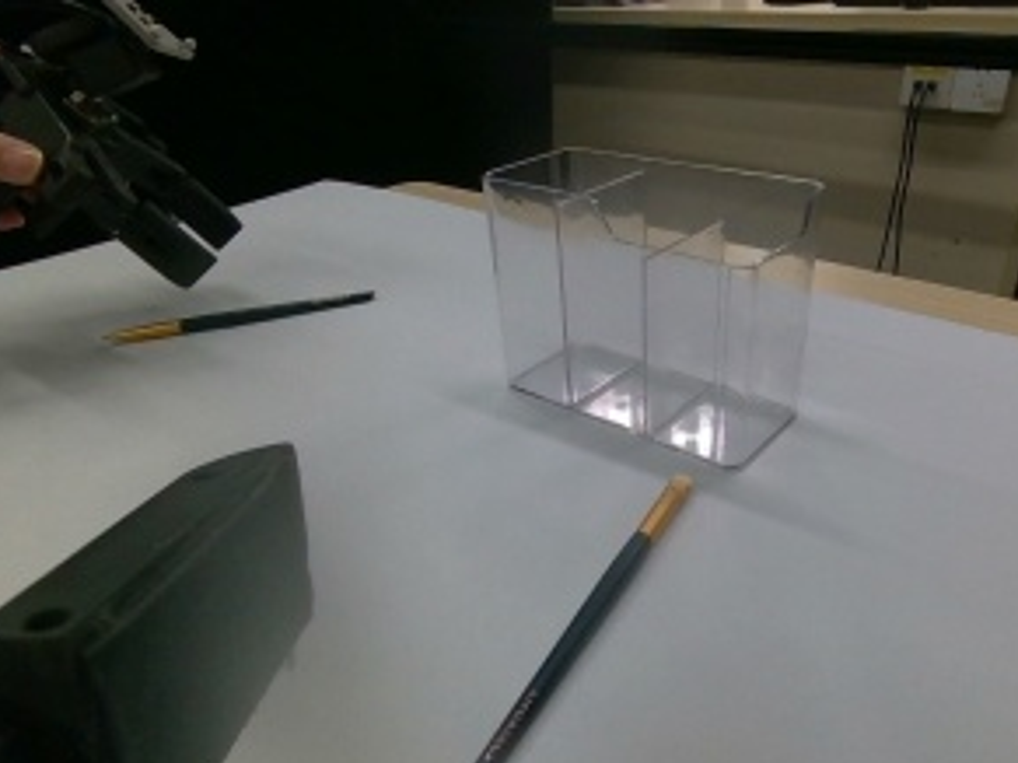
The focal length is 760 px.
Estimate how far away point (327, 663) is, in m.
0.226
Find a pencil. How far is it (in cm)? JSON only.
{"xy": [617, 575], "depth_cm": 24.6}
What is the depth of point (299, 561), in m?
0.086
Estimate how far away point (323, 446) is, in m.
0.327
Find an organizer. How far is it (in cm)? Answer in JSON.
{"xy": [652, 253], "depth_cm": 27.4}
